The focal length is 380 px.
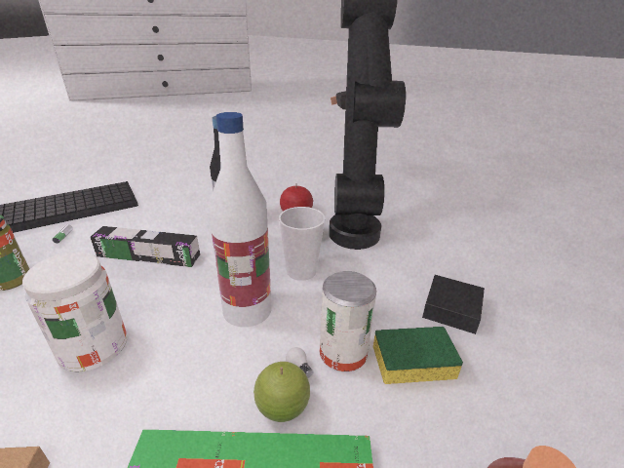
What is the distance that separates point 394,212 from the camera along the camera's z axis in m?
0.879

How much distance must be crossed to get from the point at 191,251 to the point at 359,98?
15.66 inches

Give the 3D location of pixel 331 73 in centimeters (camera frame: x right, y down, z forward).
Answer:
(12.7, -107.5, 252.7)

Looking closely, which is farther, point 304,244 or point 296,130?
point 296,130

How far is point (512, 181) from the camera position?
104.4 centimetres

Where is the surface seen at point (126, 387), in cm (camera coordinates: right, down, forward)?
(-23.2, 19.2, 47.1)

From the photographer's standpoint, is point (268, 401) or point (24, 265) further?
point (24, 265)

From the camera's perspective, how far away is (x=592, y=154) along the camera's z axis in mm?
1251

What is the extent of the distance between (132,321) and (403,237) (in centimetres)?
52.4

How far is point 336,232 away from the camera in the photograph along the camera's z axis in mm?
739

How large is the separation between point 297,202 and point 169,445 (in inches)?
20.18

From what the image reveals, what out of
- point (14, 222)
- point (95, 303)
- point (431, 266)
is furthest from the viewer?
point (14, 222)

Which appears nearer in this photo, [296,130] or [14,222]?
[14,222]

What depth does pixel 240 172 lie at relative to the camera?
0.458m

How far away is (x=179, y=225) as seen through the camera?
80.6 cm

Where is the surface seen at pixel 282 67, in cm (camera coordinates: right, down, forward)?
(-21.3, -119.1, 269.9)

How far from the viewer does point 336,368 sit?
1.611 feet

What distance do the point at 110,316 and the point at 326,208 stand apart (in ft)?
1.729

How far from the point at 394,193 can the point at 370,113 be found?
0.339 meters

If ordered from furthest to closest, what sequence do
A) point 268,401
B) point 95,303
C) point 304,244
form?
1. point 304,244
2. point 95,303
3. point 268,401

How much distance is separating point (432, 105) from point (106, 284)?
1.703 meters

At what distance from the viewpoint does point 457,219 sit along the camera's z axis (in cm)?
85.4

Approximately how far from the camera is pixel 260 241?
50.0 cm
